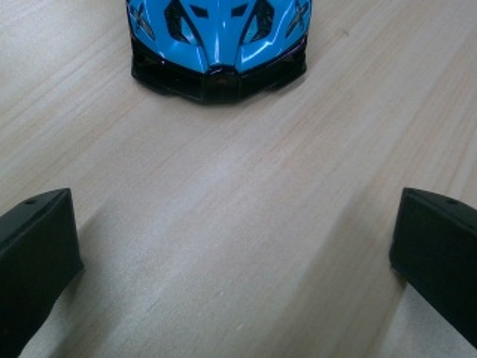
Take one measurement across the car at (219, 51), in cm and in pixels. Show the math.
Physical size ~ 6.3 cm
Edge pixels: (133, 51), (304, 51)
Apparent size = 304 - 133 = 171 px
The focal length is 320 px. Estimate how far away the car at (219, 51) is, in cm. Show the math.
Depth = focal length * physical size / apparent size = 320 * 6.3 / 171 = 11.8 cm
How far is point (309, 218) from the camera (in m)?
0.10
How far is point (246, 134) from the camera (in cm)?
11.7
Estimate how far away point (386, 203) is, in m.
0.11
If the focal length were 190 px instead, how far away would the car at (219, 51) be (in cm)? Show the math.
Depth = focal length * physical size / apparent size = 190 * 6.3 / 171 = 7.0 cm
